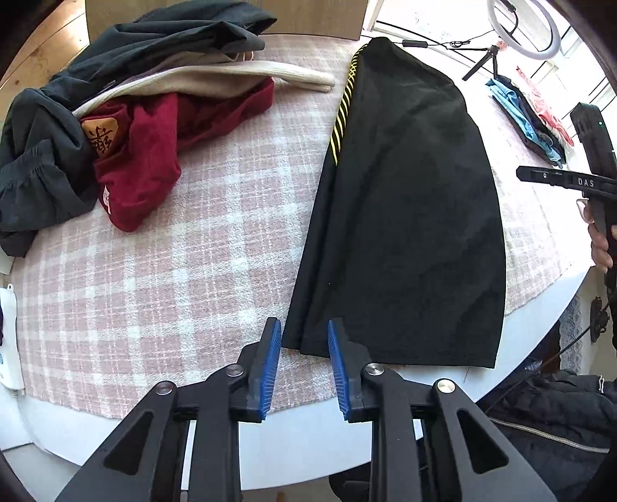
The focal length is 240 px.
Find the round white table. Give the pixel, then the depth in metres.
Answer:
(301, 444), 0.159 metres

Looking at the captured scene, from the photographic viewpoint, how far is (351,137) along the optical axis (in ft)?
0.782

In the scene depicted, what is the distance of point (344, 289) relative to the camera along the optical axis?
7.72 inches

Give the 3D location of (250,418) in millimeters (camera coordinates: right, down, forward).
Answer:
(-17, 50, 62)

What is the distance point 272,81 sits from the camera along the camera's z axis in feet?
0.796

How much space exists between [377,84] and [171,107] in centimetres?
29.3

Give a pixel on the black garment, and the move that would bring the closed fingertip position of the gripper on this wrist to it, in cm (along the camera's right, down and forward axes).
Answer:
[405, 216], offset (10.3, -7.9, 9.0)

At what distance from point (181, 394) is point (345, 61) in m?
0.498

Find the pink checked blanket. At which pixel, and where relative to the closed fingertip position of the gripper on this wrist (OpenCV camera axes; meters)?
(174, 270), offset (-0.125, -0.025, 0.073)

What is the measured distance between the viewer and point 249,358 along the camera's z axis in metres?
0.086

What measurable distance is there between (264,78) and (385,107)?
6.68 inches

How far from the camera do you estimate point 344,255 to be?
20.2 cm

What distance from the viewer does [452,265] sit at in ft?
0.704

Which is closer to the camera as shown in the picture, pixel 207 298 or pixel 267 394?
pixel 267 394

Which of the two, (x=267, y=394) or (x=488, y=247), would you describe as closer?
(x=267, y=394)

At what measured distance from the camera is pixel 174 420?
0.057 m

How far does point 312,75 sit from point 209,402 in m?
0.364

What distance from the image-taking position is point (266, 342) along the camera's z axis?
3.80 inches

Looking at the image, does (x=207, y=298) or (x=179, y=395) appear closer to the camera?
(x=179, y=395)

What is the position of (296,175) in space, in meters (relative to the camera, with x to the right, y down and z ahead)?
(-0.007, -0.089, 0.237)
